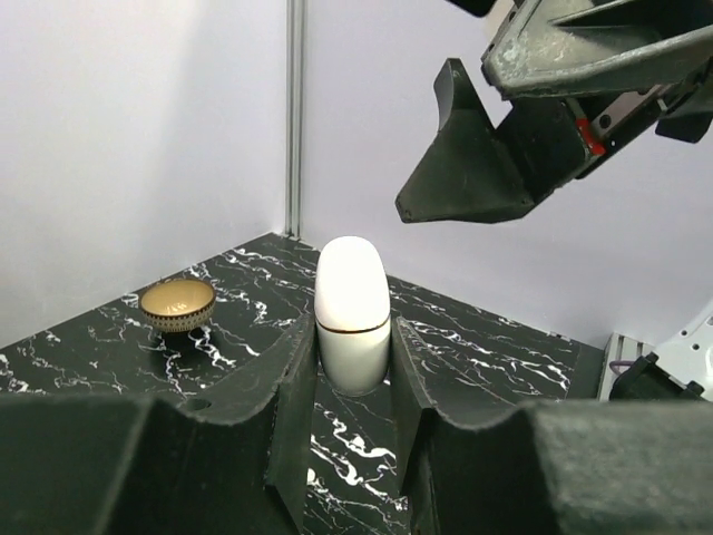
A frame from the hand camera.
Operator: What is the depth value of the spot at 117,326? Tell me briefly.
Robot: Maybe 683 mm.
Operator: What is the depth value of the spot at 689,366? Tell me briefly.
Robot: Maybe 426 mm.
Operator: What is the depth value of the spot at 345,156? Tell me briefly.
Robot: Maybe 940 mm.
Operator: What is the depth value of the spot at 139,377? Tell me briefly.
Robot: Maybe 590 mm.
